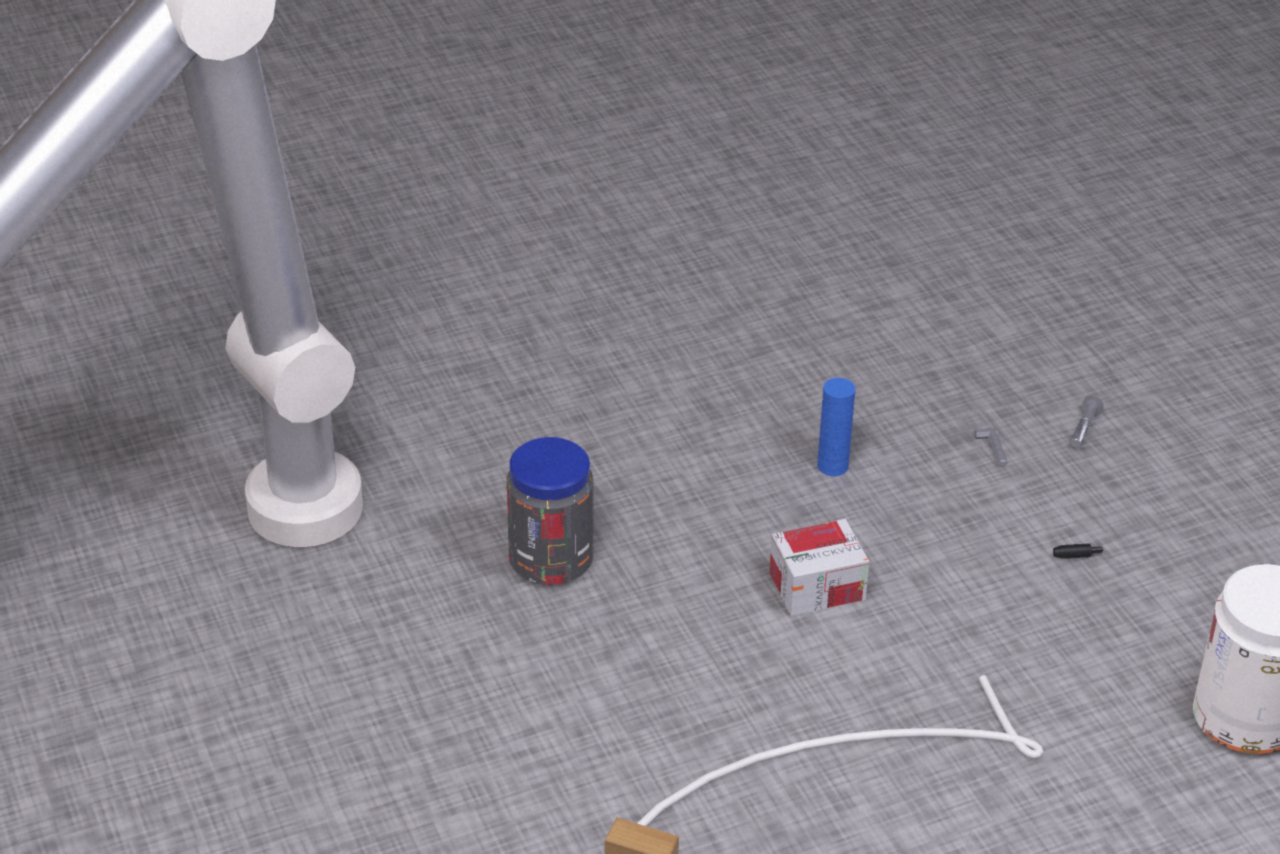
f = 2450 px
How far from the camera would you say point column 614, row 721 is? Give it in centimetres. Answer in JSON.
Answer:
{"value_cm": 193}
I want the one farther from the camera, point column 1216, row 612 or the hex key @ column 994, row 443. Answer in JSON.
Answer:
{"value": "hex key @ column 994, row 443"}
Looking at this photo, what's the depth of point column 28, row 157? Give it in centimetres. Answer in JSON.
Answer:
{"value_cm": 171}
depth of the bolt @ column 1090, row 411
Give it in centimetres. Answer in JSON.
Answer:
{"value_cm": 221}
